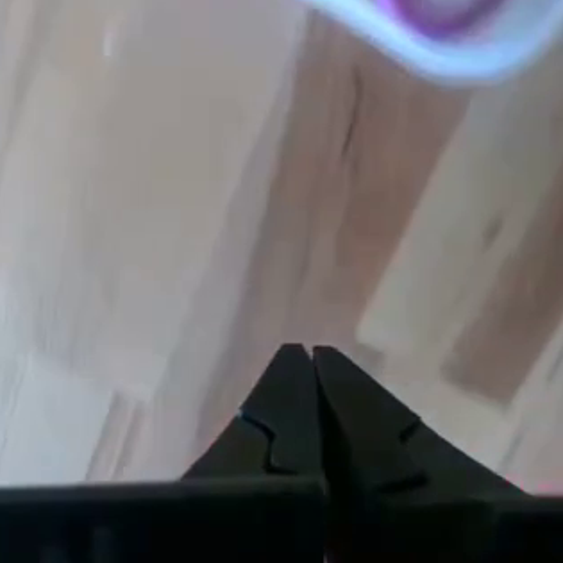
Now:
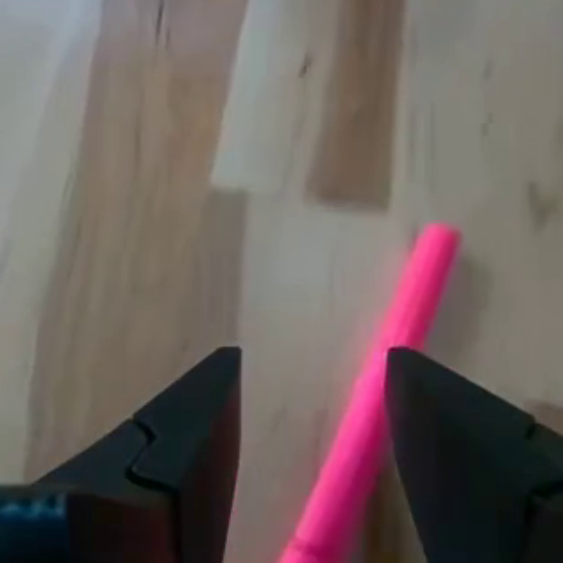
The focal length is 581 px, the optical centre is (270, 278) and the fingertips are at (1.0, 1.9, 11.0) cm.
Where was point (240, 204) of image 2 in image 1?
[376, 361]
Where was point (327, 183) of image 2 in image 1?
[462, 365]
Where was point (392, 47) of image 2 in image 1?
out of view
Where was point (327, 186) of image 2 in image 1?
[460, 368]
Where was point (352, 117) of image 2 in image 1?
[521, 303]
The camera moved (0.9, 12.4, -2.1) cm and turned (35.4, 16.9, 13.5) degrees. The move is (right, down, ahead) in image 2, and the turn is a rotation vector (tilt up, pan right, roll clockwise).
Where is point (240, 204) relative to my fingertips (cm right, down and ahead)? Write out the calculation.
Match in image 1: (376, 361)
Lens distortion: small
With the camera's turn undone = (376, 361) rotated by (-35.4, -16.9, -13.5) degrees = (280, 803)
Parallax in y = 803 − 204 = 599 px
Pixels from centre = 803 − 278 = 525 px
Depth = (focal length × move down − pixels from centre × move ahead) ÷ parallax = (581 × 12.4 − 525 × (-2.1)) ÷ 599 = (7204.4 − (-1102.5)) ÷ 599 = 8306.9 ÷ 599 = 13.9 cm
Right of the camera = (x − centre x) × depth ÷ focal length = (240 − 270) × 13.9 ÷ 581 = -0.7 cm
Down from the camera = (y − centre y) × depth ÷ focal length = (204 − 278) × 13.9 ÷ 581 = -1.8 cm
From the fingertips = (right, down, depth) − fingertips = (-0.7, -1.8, 13.9) − (1.0, 1.9, 11.0) = (-1.7, -3.7, 2.9) cm
Would closing now pinch that exact spot? no
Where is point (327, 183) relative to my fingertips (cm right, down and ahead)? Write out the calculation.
Match in image 1: (462, 365)
Lens distortion: small
With the camera's turn undone = (462, 365) rotated by (-35.4, -16.9, -13.5) degrees = (380, 763)
Parallax in y = 763 − 183 = 580 px
Pixels from centre = 763 − 278 = 485 px
Depth = (focal length × move down − pixels from centre × move ahead) ÷ parallax = (581 × 12.4 − 485 × (-2.1)) ÷ 580 = (7204.4 − (-1018.5)) ÷ 580 = 8222.9 ÷ 580 = 14.2 cm
Right of the camera = (x − centre x) × depth ÷ focal length = (327 − 270) × 14.2 ÷ 581 = 1.4 cm
Down from the camera = (y − centre y) × depth ÷ focal length = (183 − 278) × 14.2 ÷ 581 = -2.3 cm
From the fingertips = (right, down, depth) − fingertips = (1.4, -2.3, 14.2) − (1.0, 1.9, 11.0) = (0.4, -4.2, 3.2) cm
Would closing now pinch that exact spot? no
